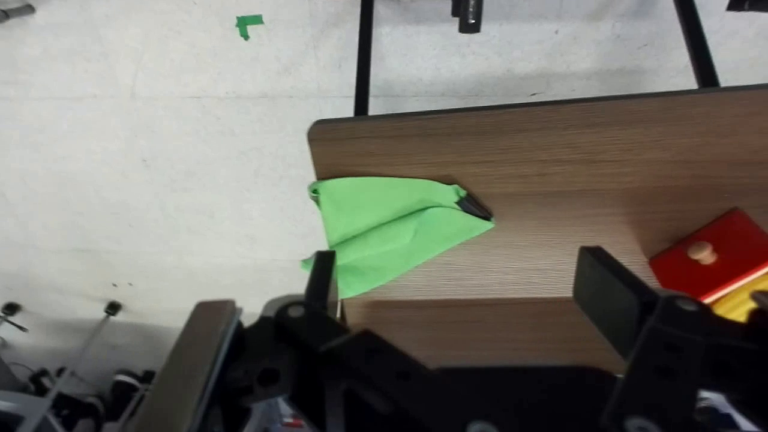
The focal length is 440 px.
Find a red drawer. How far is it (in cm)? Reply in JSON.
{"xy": [734, 254], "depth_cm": 51.1}
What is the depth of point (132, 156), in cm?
167.2
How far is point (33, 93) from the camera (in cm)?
157.4
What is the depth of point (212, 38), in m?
1.364
